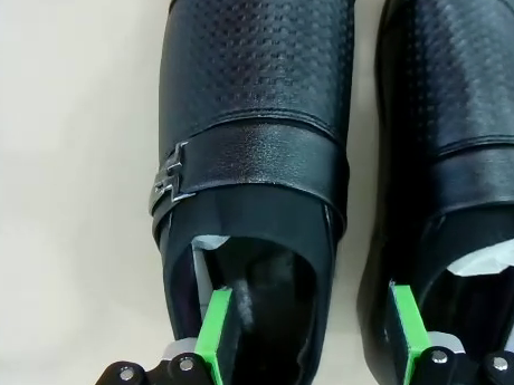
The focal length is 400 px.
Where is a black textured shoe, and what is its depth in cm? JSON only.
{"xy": [248, 200], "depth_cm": 12.2}
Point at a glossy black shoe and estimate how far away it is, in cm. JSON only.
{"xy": [465, 170], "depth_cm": 14.5}
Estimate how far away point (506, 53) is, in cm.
15.9
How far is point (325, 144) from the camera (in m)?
0.14
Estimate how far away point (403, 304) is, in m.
0.12
